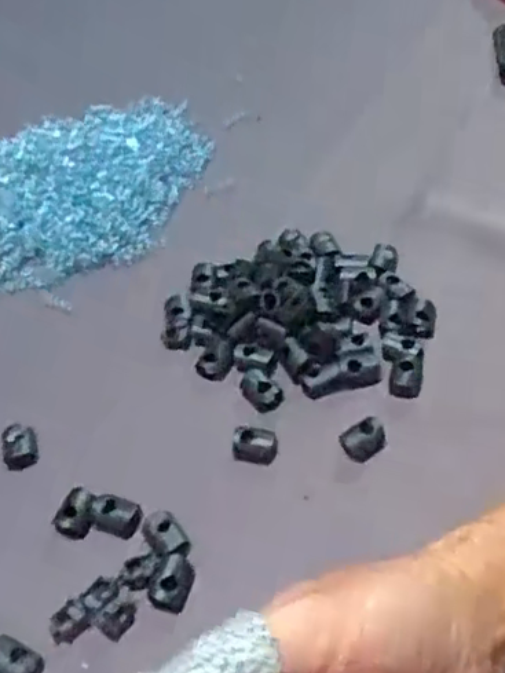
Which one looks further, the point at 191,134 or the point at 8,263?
the point at 191,134

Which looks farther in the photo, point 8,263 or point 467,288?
point 8,263

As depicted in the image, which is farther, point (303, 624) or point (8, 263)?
point (8, 263)

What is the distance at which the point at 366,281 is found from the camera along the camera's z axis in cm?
43.5

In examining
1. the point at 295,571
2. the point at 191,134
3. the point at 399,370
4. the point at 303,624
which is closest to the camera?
the point at 303,624

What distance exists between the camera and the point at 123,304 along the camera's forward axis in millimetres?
623

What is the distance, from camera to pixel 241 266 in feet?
1.464

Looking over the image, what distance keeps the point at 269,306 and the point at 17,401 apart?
0.310 metres

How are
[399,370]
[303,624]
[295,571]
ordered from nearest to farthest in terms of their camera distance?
[303,624] → [399,370] → [295,571]

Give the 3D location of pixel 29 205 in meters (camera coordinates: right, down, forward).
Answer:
(-0.136, -0.080, 0.496)

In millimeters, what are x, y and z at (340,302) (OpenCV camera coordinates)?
(46, -18, 422)

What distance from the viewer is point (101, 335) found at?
0.634m

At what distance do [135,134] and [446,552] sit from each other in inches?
13.60

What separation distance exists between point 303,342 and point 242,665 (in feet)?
0.676

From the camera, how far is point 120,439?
651mm

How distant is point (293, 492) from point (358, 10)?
0.765 m

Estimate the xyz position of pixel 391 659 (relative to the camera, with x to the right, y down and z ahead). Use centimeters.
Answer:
(4.1, 9.6, 24.4)

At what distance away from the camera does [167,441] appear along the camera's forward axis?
0.646 metres

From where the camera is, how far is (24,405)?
653 millimetres

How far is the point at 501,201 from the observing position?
46.9 centimetres

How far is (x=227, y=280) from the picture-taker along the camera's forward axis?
44.6 centimetres

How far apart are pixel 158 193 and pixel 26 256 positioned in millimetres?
89

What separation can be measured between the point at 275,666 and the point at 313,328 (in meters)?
0.203
